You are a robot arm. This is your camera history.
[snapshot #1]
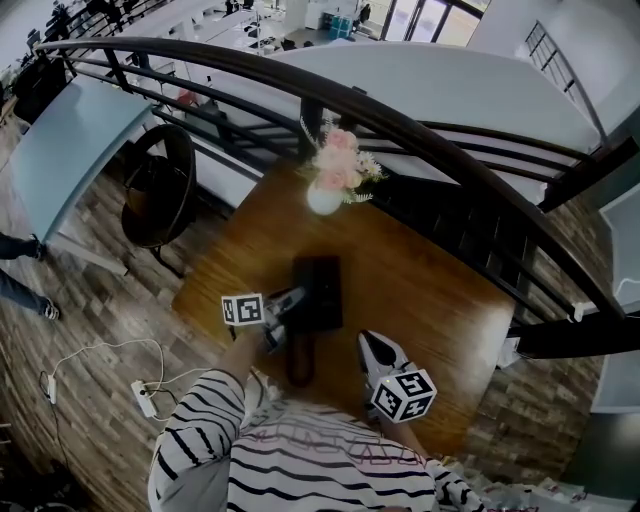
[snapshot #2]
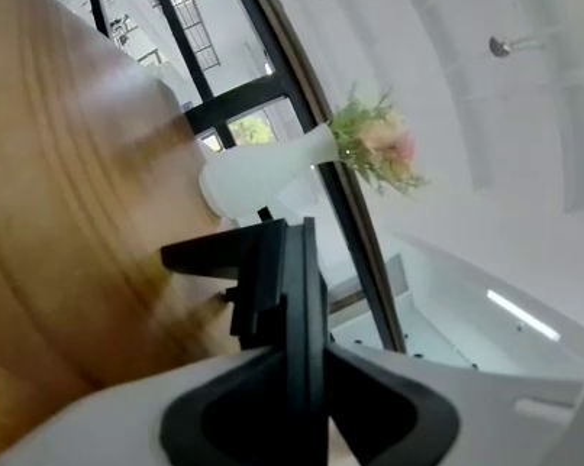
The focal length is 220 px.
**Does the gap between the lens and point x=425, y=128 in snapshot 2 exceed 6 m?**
no

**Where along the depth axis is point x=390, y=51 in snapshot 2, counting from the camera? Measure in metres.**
3.12

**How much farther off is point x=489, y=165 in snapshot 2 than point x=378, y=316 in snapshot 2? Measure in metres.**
1.87

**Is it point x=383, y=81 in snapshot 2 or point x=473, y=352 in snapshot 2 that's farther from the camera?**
point x=383, y=81 in snapshot 2

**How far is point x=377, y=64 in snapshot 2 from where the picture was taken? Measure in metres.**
3.54

